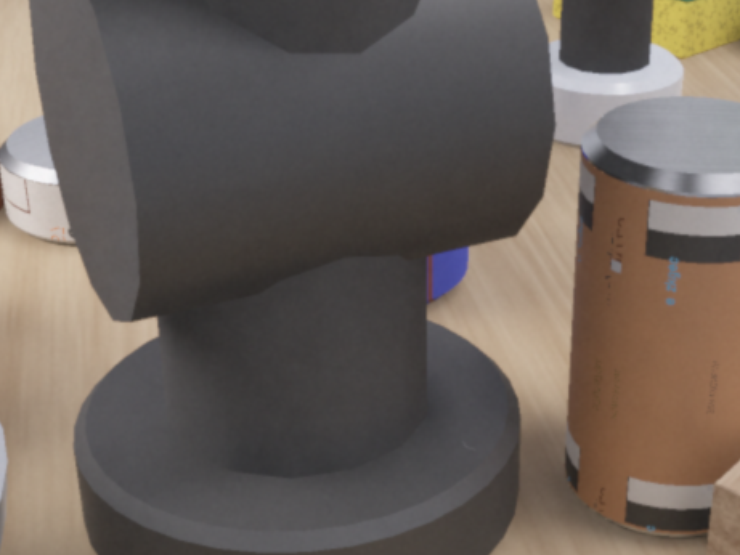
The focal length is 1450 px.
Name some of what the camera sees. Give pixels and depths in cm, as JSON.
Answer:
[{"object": "can", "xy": [681, 303], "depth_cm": 39.8}]

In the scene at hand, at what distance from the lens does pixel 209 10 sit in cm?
34.7

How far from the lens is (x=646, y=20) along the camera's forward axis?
0.696 meters

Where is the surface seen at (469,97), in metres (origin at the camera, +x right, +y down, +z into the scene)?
(0.025, -0.046, 0.369)

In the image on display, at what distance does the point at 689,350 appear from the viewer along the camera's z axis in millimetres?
404

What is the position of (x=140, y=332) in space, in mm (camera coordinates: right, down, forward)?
(-87, 21, 560)

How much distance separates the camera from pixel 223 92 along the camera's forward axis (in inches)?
13.52

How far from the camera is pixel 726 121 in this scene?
41.6 centimetres

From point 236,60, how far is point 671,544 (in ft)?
0.667

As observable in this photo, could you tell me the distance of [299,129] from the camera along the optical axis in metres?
0.353

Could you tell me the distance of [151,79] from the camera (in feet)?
1.111

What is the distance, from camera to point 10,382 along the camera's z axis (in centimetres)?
53.0
